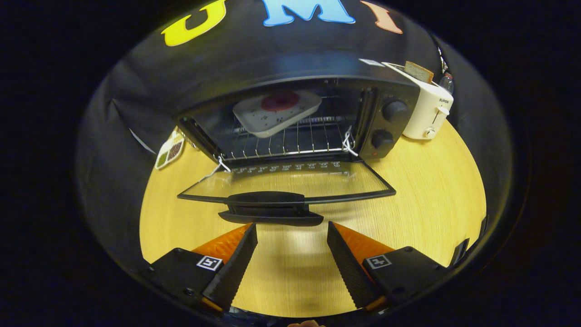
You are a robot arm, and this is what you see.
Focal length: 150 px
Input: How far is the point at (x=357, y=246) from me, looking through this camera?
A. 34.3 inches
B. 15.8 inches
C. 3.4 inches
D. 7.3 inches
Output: C
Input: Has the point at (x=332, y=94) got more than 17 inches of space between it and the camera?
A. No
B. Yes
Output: A
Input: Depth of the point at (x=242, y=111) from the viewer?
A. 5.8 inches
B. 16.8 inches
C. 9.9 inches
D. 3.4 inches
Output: C
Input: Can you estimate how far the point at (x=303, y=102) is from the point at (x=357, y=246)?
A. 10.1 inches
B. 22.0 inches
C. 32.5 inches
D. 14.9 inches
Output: A
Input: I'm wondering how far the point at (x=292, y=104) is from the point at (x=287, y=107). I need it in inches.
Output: 0.5 inches
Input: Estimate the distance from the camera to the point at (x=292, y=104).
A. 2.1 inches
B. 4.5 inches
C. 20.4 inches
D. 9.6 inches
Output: D
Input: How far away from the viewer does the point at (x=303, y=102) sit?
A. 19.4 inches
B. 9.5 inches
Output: B
